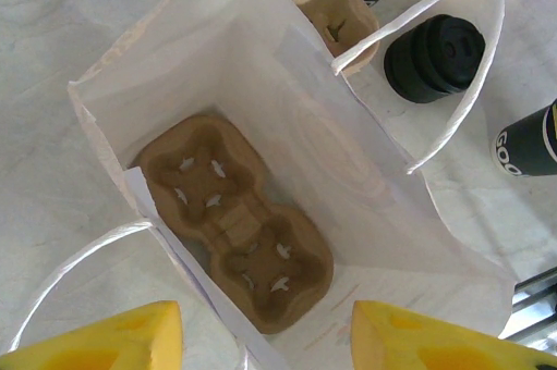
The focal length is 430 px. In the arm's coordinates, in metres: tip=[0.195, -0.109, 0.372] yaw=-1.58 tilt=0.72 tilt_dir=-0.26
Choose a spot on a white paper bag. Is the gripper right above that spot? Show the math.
White paper bag: at (279, 63)
Going straight down, the gripper lands at: (216, 293)
Gap right in the image ~ 0.040 m
Gap up in the image ~ 0.133 m
Image right, in the arm's axes = (cos(yaw), sin(yaw)) = (cos(-1.58), sin(-1.58)) = (-0.009, -1.000)
Image up, in the arm's axes = (-sin(yaw), cos(yaw)) = (1.000, -0.009)
Move = gap right * image right + gap up * image up = 0.040 * (-0.009, -1.000) + 0.133 * (1.000, -0.009) = (0.133, -0.041) m
New position = tip + move = (0.195, -0.109) + (0.133, -0.041) = (0.328, -0.150) m
Length of the move = sqrt(0.133**2 + (-0.041)**2) = 0.139 m
Lined up (within 0.02 m)? 0.139 >= 0.02, so no
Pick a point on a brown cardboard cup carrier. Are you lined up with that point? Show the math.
Brown cardboard cup carrier: at (237, 221)
Going straight down, the gripper lands at: (216, 293)
Gap right in the image ~ 0.041 m
Gap up in the image ~ 0.053 m
Image right, in the arm's axes = (cos(yaw), sin(yaw)) = (cos(-1.58), sin(-1.58)) = (-0.009, -1.000)
Image up, in the arm's axes = (-sin(yaw), cos(yaw)) = (1.000, -0.009)
Move = gap right * image right + gap up * image up = 0.041 * (-0.009, -1.000) + 0.053 * (1.000, -0.009) = (0.053, -0.041) m
New position = tip + move = (0.195, -0.109) + (0.053, -0.041) = (0.248, -0.150) m
Length of the move = sqrt(0.053**2 + (-0.041)**2) = 0.067 m
Lined up (within 0.02 m)? 0.067 >= 0.02, so no
